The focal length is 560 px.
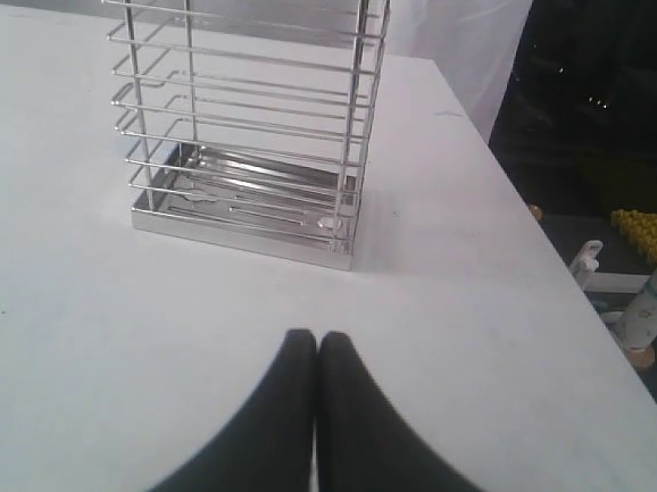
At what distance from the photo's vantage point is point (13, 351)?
11.40 inches

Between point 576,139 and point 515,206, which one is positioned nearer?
point 515,206

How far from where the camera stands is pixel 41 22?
642 millimetres

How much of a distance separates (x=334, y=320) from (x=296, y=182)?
141mm

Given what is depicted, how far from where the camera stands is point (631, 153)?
2.230m

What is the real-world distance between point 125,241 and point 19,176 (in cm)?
11.1

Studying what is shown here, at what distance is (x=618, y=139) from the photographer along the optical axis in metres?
2.222

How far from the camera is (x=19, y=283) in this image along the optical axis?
32.6 cm

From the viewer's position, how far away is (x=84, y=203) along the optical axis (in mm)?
392

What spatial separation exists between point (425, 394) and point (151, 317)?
15.8cm

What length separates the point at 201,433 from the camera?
0.269 metres

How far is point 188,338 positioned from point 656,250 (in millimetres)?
1787

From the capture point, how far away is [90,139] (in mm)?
459

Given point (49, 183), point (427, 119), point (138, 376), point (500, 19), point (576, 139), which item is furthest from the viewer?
point (576, 139)

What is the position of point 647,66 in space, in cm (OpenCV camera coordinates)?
(115.5, -65.2, 204.8)

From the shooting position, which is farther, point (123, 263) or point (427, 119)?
point (427, 119)

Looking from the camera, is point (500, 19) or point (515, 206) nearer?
point (515, 206)

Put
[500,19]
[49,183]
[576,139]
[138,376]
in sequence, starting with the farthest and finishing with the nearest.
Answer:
[576,139]
[500,19]
[49,183]
[138,376]

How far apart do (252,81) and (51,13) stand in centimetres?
30.2

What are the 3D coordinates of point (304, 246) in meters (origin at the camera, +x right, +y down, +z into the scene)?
(-0.016, 0.000, 0.373)

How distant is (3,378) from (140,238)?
0.123 m

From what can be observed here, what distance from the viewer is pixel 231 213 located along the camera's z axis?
0.400 metres

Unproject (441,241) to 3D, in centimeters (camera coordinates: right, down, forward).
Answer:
(8.3, -0.3, 41.3)
